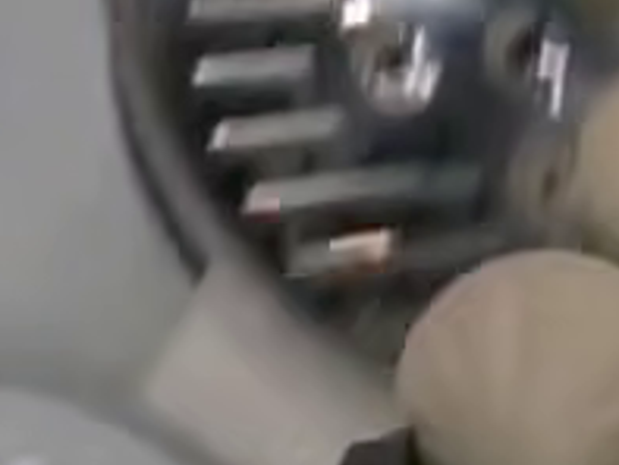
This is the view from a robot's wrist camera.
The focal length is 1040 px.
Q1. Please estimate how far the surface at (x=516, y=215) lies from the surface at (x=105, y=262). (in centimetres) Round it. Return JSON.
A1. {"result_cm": 21}

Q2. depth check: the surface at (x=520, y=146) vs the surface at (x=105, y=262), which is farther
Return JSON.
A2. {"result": "surface at (x=105, y=262)"}

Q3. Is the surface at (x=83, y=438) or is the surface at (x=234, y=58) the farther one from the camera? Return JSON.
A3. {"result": "surface at (x=83, y=438)"}

